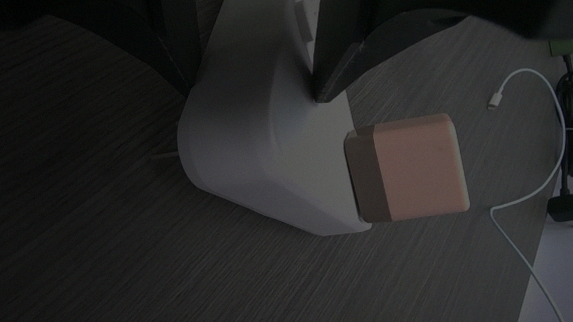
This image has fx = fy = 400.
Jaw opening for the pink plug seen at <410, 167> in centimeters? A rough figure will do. 5cm
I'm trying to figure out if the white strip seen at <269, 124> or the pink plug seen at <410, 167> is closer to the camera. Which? The white strip
